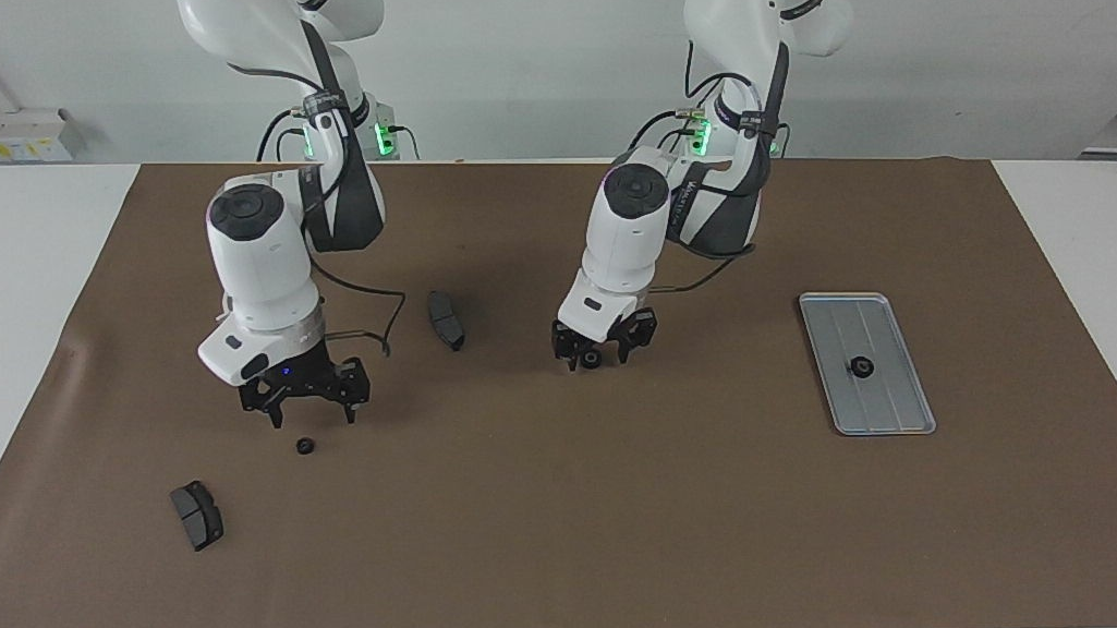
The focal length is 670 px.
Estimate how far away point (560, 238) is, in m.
1.140
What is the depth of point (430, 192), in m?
1.202
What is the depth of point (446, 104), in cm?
191.1
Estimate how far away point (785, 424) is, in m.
0.945
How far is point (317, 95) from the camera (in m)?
0.744
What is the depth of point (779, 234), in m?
1.140
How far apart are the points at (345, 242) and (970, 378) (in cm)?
91.1
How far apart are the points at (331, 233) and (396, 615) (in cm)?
45.4
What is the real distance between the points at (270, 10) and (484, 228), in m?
0.509
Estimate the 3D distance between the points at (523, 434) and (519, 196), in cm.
45.6
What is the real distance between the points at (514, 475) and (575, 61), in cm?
127.5
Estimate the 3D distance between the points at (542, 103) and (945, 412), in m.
1.341
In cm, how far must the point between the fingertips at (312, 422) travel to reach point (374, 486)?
11.8
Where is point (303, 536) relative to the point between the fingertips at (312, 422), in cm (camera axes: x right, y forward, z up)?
0.3, -4.0, -13.6
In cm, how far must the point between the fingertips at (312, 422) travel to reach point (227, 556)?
18.5
